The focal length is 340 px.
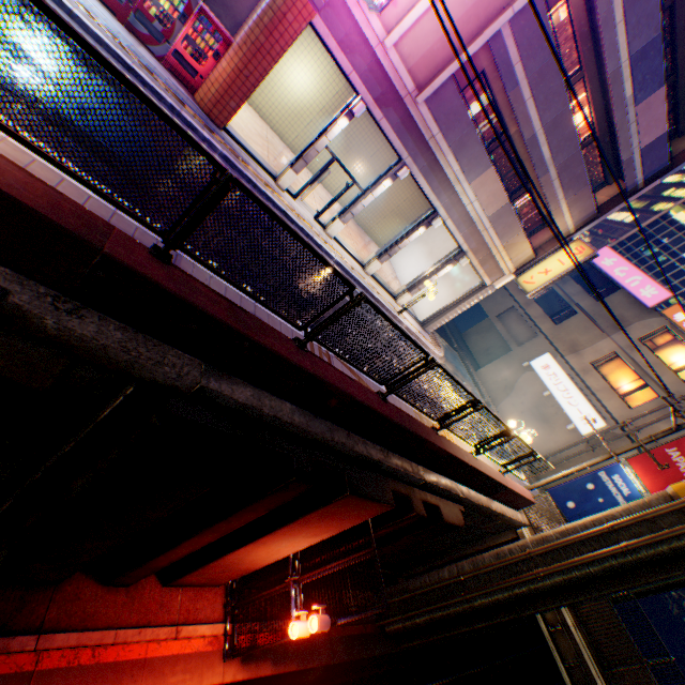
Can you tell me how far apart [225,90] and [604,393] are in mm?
25673

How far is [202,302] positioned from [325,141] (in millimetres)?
10900

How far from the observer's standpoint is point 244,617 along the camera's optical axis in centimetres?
894

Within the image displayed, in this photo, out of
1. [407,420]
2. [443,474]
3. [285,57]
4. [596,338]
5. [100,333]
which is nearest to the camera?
[100,333]

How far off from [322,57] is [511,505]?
21367 millimetres

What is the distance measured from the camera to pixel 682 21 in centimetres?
1273

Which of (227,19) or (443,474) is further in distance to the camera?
(227,19)

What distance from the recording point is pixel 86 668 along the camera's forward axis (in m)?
6.63

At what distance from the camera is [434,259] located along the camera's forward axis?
73.8 feet

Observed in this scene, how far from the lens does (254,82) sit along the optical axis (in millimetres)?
10914

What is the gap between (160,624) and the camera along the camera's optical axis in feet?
26.0

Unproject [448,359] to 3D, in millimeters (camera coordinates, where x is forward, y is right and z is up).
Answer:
(23203, 7215, -1124)

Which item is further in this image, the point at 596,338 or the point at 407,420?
the point at 596,338

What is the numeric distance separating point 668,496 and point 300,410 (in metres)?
11.3

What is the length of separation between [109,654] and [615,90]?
22.4 metres

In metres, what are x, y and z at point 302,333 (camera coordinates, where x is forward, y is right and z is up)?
(7.99, -0.94, 0.21)

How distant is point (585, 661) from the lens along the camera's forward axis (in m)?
10.9

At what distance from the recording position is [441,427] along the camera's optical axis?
8211 millimetres

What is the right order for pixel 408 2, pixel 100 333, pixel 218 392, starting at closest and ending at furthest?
pixel 100 333 < pixel 218 392 < pixel 408 2

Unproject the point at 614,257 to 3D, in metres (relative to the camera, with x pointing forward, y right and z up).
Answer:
(24.98, 19.87, 6.21)

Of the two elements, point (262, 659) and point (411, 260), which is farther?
point (411, 260)

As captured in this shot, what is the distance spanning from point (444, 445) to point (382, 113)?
1137 centimetres

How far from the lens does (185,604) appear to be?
8531 millimetres
